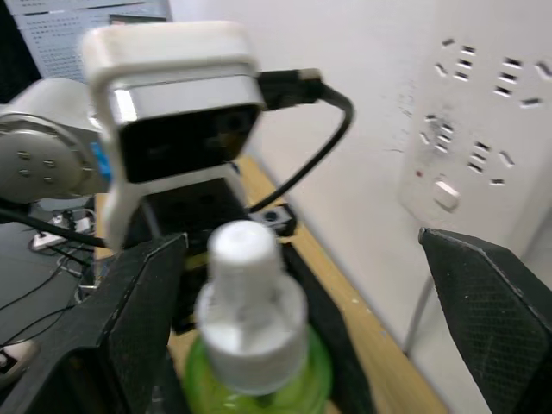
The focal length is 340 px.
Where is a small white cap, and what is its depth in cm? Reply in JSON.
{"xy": [250, 306], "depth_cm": 8.4}
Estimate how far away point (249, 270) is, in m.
0.078
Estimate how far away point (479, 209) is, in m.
0.191
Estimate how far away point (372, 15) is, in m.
0.271
